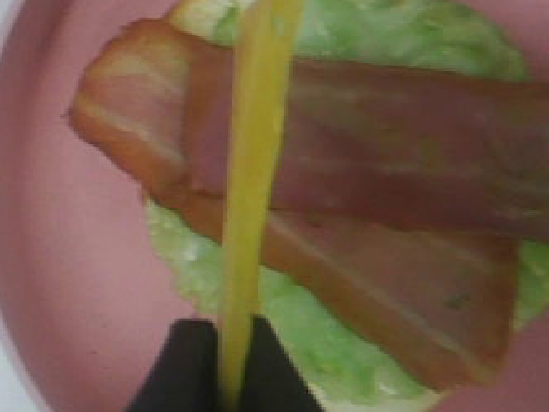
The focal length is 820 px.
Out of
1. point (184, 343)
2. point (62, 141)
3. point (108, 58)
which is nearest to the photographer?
point (184, 343)

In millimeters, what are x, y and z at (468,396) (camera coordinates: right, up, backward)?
(58, -57, -258)

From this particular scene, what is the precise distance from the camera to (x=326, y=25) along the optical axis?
9.03 inches

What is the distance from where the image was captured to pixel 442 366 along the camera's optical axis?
231 mm

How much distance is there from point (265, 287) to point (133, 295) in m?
0.046

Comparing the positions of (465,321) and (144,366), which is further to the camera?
(144,366)

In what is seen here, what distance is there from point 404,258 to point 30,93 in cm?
11.6

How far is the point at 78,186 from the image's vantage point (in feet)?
0.805

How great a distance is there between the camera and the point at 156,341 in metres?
0.252

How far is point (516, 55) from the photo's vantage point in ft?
0.766

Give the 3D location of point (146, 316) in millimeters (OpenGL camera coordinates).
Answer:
(-39, -34, -251)

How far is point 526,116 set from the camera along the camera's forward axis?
0.750 ft

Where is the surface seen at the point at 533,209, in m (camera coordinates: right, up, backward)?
(0.070, -0.001, -0.231)

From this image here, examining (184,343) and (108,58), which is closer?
(184,343)

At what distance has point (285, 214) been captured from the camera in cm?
22.7

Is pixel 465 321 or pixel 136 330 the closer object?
pixel 465 321

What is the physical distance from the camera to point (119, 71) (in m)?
0.222

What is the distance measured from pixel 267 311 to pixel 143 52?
79mm

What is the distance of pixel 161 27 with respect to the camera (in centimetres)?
22.3

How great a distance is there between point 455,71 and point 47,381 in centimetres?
14.2

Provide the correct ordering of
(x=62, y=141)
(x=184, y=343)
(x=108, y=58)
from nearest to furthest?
(x=184, y=343)
(x=108, y=58)
(x=62, y=141)

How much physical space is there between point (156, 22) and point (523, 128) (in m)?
0.104

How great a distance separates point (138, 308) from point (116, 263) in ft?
0.049
